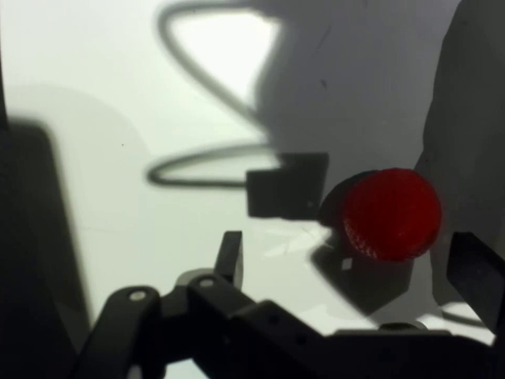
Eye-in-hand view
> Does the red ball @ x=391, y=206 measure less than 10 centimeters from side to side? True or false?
true
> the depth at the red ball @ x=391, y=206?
16.9 centimeters
